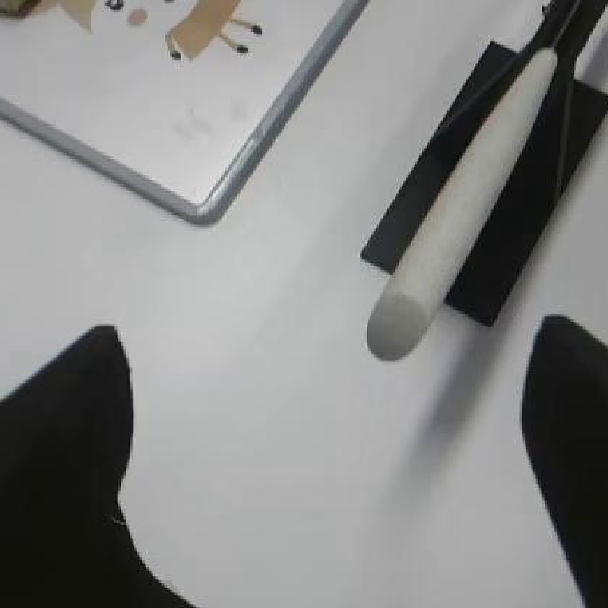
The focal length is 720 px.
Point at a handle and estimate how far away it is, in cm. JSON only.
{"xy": [415, 293], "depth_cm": 22.7}
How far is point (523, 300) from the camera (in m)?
0.380
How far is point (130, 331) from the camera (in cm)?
37.4
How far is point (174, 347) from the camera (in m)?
0.371
